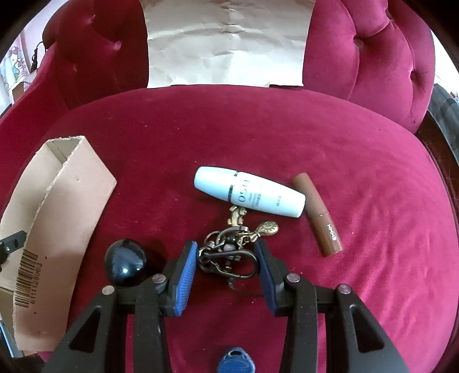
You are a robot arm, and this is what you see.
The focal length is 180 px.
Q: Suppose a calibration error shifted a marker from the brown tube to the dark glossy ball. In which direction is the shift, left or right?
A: left
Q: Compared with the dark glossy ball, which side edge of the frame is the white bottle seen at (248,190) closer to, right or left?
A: right
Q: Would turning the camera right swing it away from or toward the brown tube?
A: toward
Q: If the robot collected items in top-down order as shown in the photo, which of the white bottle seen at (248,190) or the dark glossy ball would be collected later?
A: the dark glossy ball
